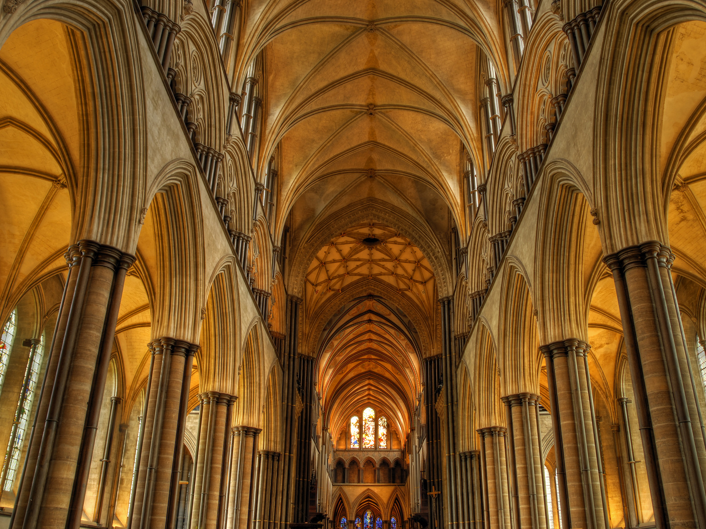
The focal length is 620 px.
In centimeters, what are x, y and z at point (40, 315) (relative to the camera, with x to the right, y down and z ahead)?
(-856, 139, 1731)

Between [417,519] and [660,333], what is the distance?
2357 centimetres

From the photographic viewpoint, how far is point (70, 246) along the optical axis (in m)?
8.29

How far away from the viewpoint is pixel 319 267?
2986 cm

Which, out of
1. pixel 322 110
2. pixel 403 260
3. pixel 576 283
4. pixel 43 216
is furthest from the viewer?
pixel 403 260

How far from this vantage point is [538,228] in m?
12.1

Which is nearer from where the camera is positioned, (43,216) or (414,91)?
(43,216)

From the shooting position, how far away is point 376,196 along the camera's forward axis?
2610 centimetres

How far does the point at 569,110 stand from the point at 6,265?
12.5 m

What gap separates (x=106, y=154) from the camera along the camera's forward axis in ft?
28.6

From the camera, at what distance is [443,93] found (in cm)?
1918

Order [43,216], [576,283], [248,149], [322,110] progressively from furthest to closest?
[322,110], [248,149], [43,216], [576,283]

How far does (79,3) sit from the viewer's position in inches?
305

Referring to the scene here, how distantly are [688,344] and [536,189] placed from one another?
771cm

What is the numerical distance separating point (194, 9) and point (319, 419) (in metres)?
33.3

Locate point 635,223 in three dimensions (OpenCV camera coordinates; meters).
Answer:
(3.81, -0.55, 8.31)

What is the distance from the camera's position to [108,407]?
70.5 ft

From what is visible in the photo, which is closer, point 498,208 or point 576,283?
point 576,283

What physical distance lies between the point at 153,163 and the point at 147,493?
538 cm

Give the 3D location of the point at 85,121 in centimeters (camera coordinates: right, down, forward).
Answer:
(-367, -196, 866)

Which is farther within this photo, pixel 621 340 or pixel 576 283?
pixel 621 340

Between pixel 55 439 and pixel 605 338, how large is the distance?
17606mm

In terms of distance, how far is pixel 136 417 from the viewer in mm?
23684
